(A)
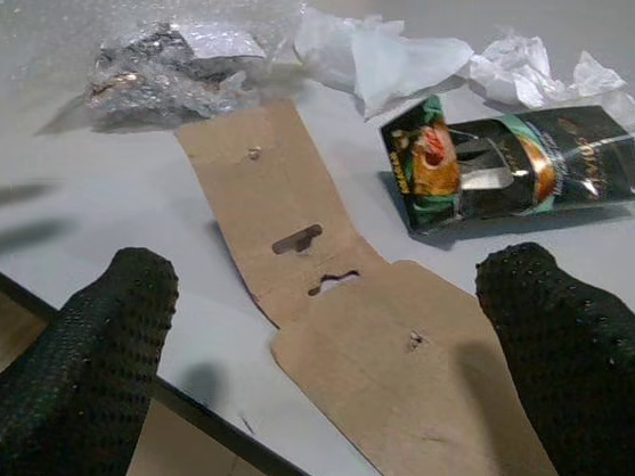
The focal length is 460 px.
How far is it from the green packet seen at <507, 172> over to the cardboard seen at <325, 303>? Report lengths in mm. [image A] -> 83 mm.
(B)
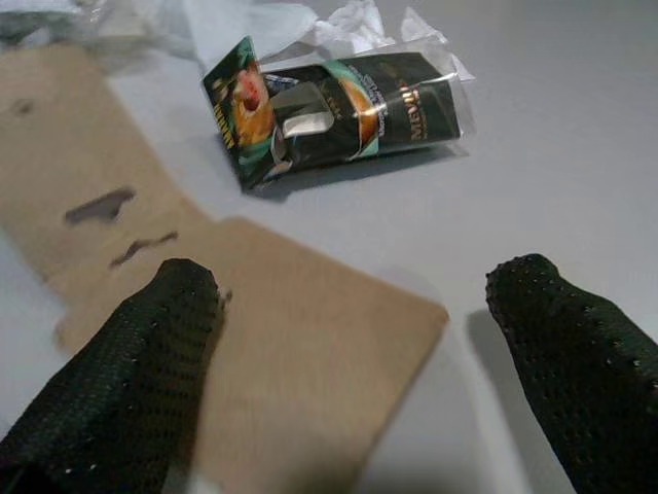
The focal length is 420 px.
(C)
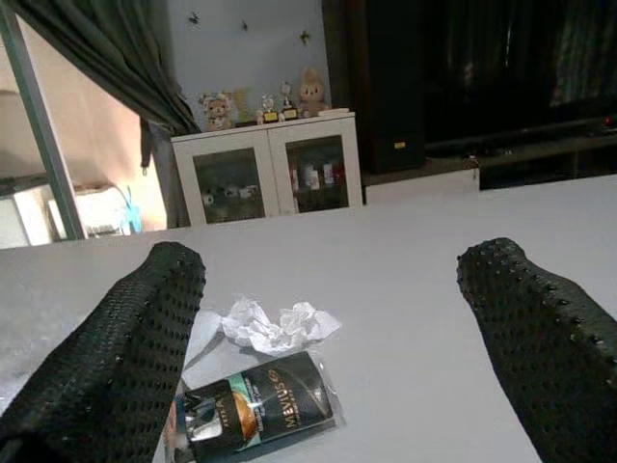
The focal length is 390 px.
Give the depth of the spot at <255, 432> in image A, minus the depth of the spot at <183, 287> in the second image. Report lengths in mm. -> 38 mm.
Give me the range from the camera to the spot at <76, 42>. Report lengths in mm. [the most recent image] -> 1345 mm.
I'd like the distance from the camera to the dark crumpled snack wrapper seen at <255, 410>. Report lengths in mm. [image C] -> 219 mm.
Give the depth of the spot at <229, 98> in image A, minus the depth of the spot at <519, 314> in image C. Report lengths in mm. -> 157 mm.
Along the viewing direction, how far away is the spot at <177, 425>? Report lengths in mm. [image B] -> 77 mm.
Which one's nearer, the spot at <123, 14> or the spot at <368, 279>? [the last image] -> The spot at <368, 279>.
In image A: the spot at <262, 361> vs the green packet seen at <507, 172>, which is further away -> The green packet seen at <507, 172>.
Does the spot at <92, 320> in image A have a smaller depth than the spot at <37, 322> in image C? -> Yes.
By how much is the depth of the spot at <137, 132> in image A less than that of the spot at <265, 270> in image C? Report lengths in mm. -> 245 mm.
